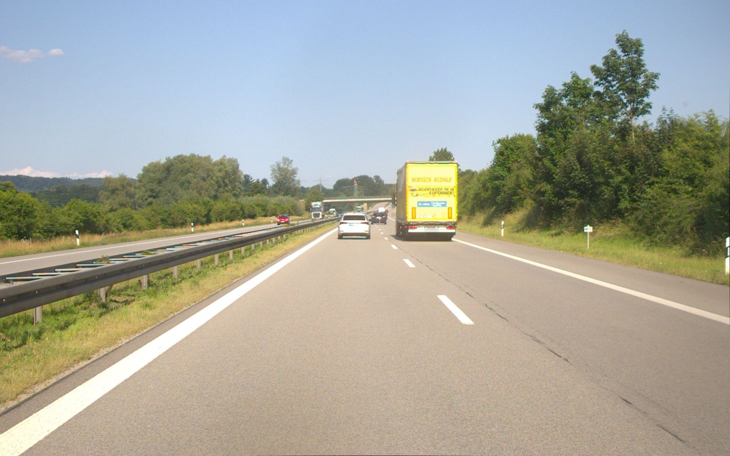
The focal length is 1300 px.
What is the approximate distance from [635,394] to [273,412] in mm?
3128

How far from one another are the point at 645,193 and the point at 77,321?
43736mm

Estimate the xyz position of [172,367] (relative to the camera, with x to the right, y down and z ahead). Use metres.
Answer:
(-1.86, 1.40, 12.73)

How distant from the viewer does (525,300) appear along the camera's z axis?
2221cm

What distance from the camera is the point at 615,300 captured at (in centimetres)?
2235

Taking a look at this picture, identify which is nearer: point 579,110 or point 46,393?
point 46,393

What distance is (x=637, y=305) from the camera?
21.1 m

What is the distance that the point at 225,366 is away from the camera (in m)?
12.7

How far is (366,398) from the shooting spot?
1064 centimetres

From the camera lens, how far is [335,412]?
9.92 m

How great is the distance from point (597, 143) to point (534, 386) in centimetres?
5982

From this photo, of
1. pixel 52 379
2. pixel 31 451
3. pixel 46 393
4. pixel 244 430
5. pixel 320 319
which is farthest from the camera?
pixel 320 319

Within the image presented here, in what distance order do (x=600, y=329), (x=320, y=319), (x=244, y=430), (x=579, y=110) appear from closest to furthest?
(x=244, y=430), (x=600, y=329), (x=320, y=319), (x=579, y=110)

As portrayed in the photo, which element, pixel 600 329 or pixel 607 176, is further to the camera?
pixel 607 176

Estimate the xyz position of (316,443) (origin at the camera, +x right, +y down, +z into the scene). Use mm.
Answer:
(-305, 1459, 8707)

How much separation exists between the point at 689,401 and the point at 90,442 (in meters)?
4.84

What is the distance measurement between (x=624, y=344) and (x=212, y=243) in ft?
61.0

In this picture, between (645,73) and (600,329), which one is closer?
(600,329)

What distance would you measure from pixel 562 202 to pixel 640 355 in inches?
2518

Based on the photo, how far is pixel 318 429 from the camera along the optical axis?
9.14 m

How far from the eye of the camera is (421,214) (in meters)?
64.5

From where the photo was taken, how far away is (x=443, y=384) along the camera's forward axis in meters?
11.5

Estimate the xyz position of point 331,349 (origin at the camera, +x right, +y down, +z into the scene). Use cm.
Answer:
(-35, 138, 1442)
